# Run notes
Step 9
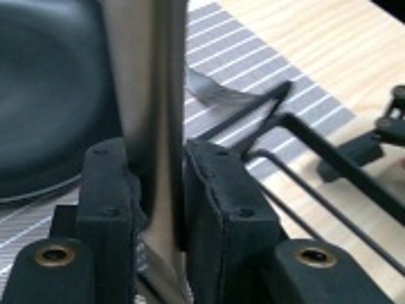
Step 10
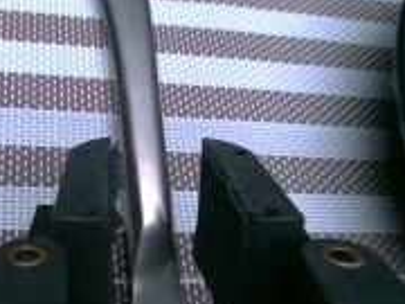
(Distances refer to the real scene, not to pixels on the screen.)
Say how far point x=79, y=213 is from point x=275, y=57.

4.2 inches.

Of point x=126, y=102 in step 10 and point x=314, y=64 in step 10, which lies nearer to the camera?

Point x=126, y=102 in step 10.

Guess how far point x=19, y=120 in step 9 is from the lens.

11.2 inches.

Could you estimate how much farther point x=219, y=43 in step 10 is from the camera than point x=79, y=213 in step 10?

3.4 inches.

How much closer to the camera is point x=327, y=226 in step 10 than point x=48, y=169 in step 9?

4.9 inches.

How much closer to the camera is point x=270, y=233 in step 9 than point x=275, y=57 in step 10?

3.3 inches.

